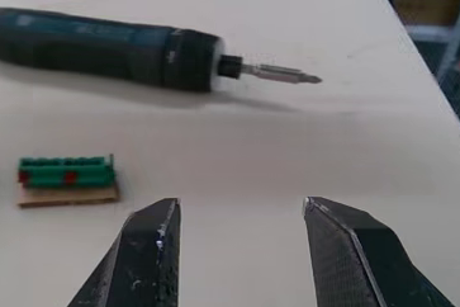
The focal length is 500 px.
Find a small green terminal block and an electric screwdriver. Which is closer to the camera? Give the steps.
Small green terminal block: pixel (91, 171), depth ≈ 26.0 cm
Electric screwdriver: pixel (153, 55), depth ≈ 33.0 cm
Depths: 26.0 < 33.0
Closer to the camera: small green terminal block
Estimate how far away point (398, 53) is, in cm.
40.3
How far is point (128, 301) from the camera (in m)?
0.07
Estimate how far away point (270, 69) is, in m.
0.34
